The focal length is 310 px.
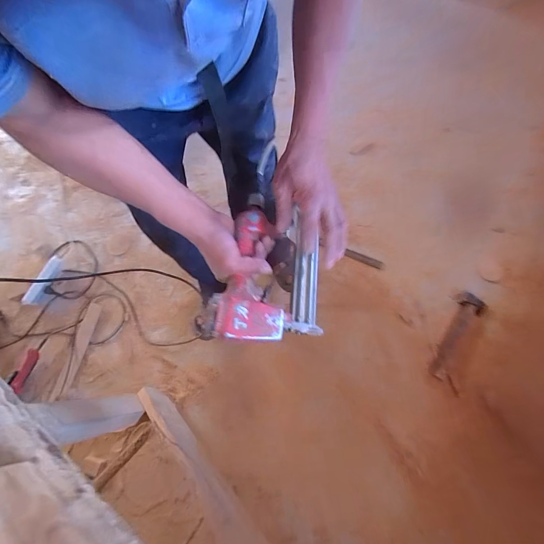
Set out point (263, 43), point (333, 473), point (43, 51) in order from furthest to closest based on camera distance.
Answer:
point (333, 473)
point (263, 43)
point (43, 51)

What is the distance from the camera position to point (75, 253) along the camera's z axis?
125.8 cm

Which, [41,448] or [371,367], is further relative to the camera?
[371,367]

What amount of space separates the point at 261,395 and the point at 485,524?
731 mm

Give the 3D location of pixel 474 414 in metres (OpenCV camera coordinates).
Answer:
(0.650, 0.459, 0.983)

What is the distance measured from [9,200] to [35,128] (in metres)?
1.440

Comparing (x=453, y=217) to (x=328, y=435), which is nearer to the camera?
(x=328, y=435)

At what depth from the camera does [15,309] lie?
1259 mm

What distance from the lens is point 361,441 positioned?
3.161ft

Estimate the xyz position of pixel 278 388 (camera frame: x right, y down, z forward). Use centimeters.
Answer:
(2.0, 38.3, 100.4)

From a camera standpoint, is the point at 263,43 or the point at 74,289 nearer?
the point at 263,43

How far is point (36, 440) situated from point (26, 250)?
1190 millimetres

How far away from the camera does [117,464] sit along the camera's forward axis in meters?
0.801

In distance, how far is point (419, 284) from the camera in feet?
3.845

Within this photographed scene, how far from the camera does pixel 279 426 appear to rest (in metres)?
0.968

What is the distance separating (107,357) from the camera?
3.617ft

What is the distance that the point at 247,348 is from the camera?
106.1 cm

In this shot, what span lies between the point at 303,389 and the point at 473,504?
58.1 centimetres

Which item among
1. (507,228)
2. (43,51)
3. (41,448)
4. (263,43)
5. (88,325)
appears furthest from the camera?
(507,228)

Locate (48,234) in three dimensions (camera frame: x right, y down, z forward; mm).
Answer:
(-954, -161, 1309)

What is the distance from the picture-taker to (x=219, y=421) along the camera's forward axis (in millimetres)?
989

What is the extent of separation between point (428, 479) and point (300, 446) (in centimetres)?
39.4

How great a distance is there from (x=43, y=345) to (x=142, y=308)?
36.8 cm
